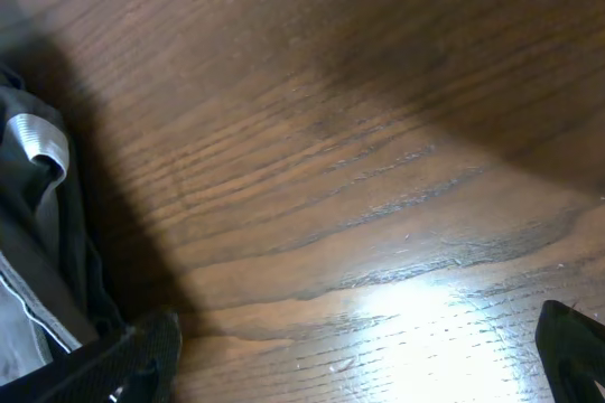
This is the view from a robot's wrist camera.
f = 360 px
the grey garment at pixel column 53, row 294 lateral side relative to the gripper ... left
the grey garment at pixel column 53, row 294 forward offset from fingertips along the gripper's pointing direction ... 5.9 cm
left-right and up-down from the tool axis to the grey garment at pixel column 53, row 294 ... left: 13.9 cm and down: 3.7 cm
